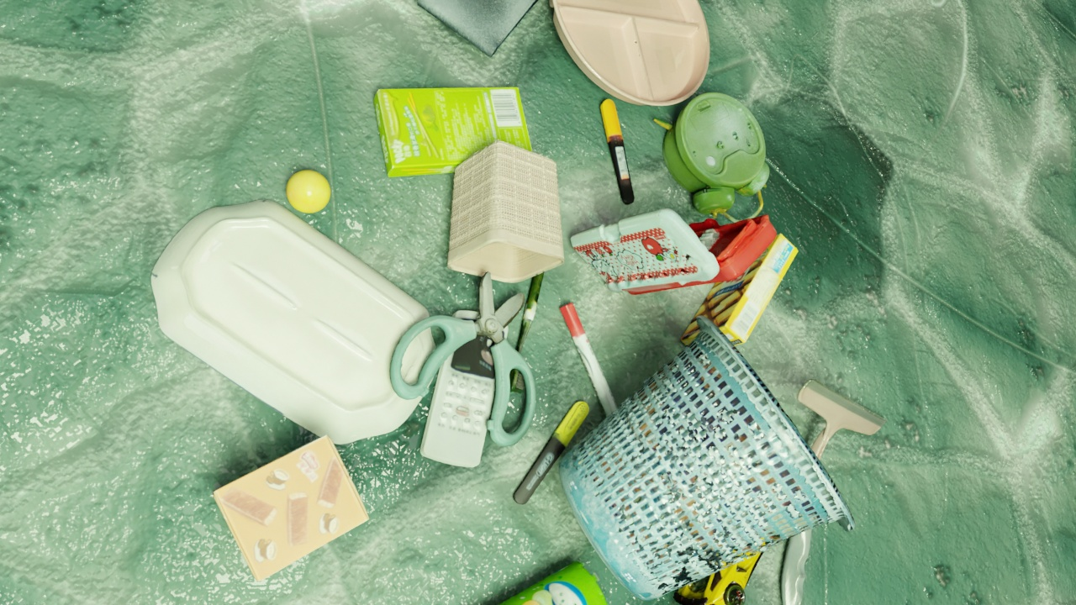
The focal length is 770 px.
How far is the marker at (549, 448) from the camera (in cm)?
77.1
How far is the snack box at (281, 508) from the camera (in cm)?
63.1
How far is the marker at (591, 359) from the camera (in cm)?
80.8
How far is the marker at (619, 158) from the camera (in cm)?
88.3
